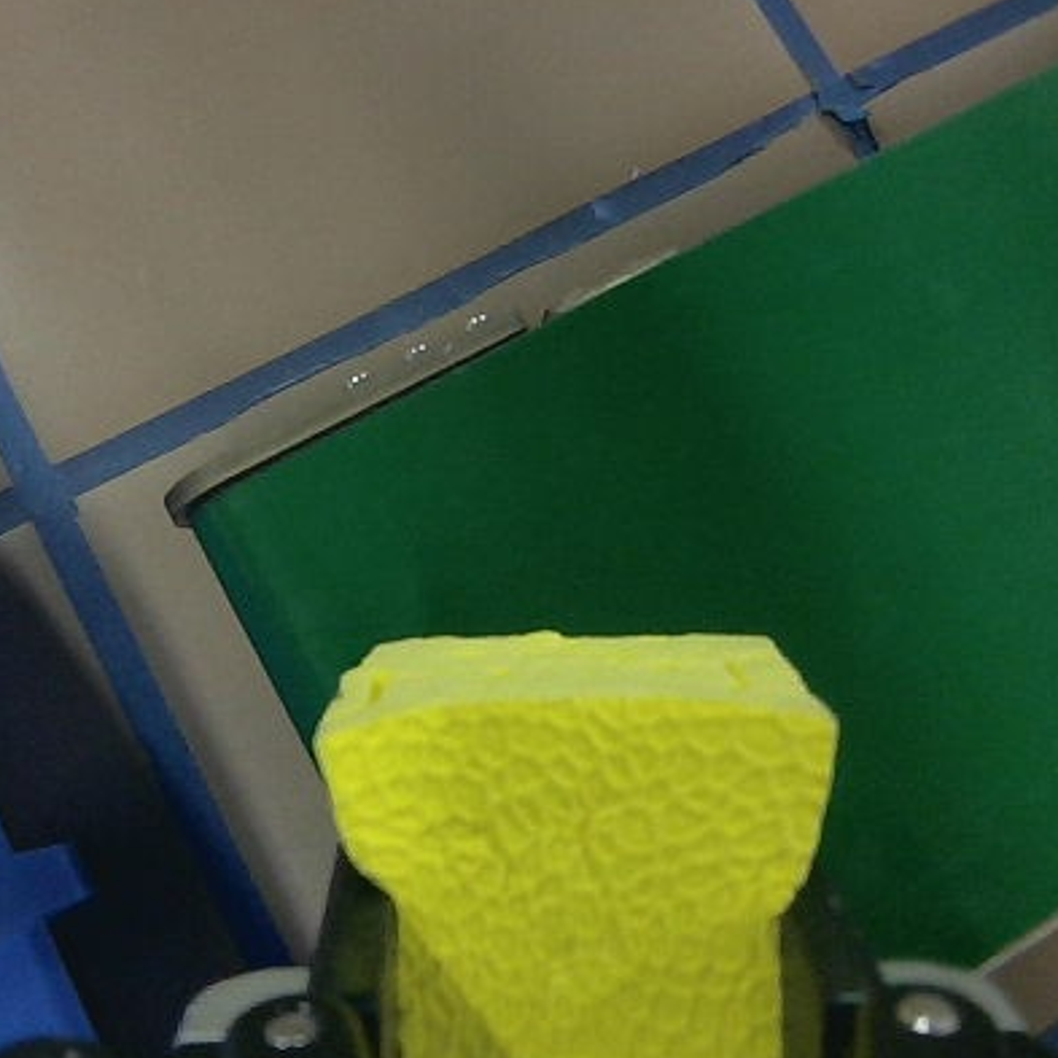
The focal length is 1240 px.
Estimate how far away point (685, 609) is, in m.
0.245
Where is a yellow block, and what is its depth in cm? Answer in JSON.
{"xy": [582, 817], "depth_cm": 14.1}
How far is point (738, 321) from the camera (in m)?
0.261
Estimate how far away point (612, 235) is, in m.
0.342
